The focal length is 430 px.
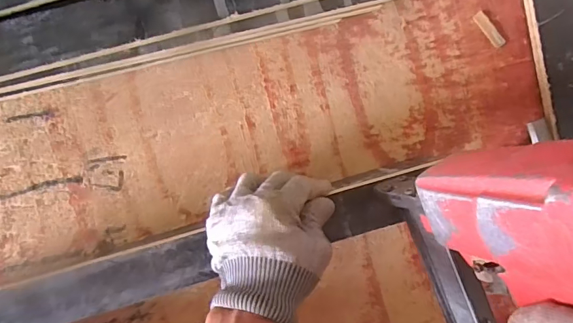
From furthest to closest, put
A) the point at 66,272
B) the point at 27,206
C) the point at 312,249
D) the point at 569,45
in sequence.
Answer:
the point at 569,45 → the point at 27,206 → the point at 66,272 → the point at 312,249

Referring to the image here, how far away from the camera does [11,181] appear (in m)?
0.444

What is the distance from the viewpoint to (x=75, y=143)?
446 mm

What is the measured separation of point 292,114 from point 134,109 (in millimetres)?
167

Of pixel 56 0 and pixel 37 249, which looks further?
pixel 37 249

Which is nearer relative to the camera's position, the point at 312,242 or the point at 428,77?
the point at 312,242

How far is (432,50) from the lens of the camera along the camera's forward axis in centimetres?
48.7

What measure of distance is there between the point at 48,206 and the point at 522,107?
0.536 metres

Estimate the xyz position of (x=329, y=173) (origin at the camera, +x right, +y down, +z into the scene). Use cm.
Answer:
(4.8, 1.3, 48.2)

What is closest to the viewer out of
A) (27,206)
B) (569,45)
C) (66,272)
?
(66,272)

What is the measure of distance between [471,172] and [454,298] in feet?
0.533

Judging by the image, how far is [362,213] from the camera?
16.81 inches

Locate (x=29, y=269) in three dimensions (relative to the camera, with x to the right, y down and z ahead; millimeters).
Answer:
(-271, 113, 456)

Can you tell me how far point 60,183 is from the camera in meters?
0.450

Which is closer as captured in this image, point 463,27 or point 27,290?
point 27,290

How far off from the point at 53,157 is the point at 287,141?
0.245 meters

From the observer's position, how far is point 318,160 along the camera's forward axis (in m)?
0.480

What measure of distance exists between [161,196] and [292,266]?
183mm

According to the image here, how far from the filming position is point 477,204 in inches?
10.27

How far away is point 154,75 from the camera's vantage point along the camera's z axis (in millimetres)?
450

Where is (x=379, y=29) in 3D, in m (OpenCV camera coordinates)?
(0.103, -0.146, 0.476)

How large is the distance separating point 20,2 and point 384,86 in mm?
367

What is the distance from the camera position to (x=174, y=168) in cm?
46.1
